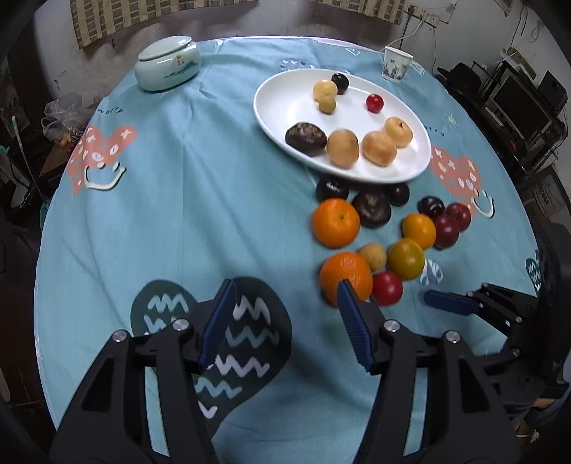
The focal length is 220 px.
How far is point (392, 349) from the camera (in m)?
0.062
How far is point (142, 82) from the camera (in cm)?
27.5
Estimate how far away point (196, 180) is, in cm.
22.0
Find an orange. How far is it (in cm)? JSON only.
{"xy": [345, 265], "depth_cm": 16.1}
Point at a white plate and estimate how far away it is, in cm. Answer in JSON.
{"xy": [284, 102], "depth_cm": 28.6}
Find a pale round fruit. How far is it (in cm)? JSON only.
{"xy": [342, 142], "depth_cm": 21.0}
